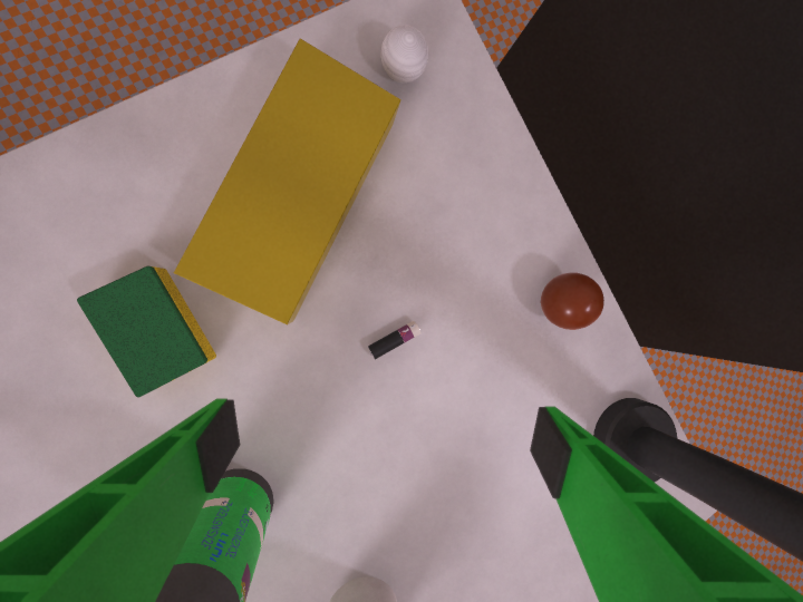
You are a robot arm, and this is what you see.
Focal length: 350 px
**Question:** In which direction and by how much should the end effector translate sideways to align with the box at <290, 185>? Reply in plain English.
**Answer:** It comes to 80 millimeters to the left.

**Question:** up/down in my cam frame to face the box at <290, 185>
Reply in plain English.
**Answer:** Direction: up.

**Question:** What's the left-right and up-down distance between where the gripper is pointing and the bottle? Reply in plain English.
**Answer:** 109 millimeters to the left and 158 millimeters down should do it.

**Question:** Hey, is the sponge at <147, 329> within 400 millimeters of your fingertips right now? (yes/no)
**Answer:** yes

